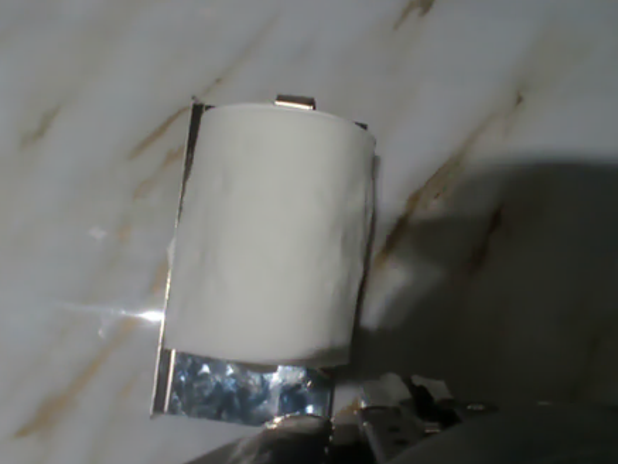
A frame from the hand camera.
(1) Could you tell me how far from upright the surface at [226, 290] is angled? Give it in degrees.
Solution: 68
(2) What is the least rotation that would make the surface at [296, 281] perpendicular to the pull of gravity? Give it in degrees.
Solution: 17
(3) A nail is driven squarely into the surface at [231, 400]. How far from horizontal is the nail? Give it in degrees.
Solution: 87
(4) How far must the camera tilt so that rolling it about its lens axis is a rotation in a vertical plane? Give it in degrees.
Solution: 84
